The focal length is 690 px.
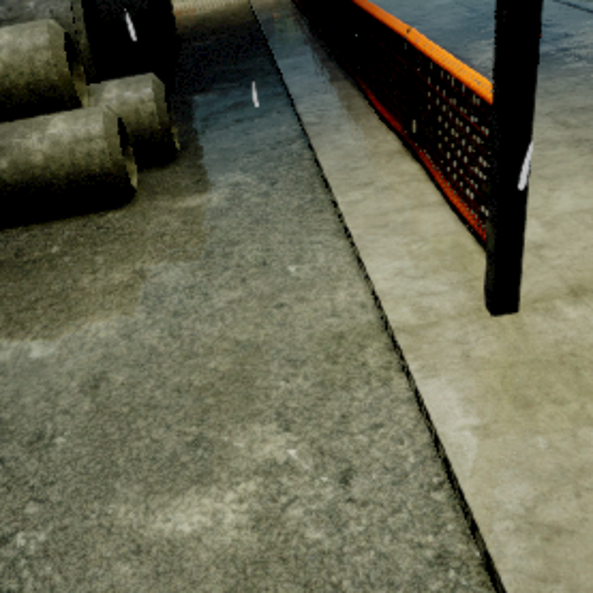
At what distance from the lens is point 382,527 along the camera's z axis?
327 cm

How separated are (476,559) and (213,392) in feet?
6.83

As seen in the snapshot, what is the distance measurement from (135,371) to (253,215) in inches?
105

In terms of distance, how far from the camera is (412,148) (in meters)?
7.39

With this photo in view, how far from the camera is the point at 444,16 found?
1359 centimetres

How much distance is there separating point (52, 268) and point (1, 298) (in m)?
0.60

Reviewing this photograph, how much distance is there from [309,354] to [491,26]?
9.33m

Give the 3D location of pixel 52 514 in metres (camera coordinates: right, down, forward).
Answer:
(-1.37, 1.23, 3.64)

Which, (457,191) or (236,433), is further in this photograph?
(457,191)

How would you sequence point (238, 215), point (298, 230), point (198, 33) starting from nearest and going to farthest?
point (298, 230)
point (238, 215)
point (198, 33)

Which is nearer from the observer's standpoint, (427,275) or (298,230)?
(427,275)

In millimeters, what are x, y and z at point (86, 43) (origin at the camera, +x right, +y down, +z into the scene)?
(-2698, -3128, 9400)

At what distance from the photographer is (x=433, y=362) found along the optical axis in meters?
4.19

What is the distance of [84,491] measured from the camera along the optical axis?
3.78 metres

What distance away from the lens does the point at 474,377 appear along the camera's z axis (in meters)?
4.01

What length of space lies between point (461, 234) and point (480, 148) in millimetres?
673

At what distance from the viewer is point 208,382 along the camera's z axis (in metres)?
4.59

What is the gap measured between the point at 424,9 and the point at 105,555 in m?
13.4

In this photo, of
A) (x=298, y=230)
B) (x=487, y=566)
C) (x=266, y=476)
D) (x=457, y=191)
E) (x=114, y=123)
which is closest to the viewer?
(x=487, y=566)

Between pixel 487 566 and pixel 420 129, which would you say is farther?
pixel 420 129

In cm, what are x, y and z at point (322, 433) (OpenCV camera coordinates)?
(15, 82, 396)

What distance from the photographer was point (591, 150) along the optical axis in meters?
6.84

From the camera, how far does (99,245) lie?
22.8 ft
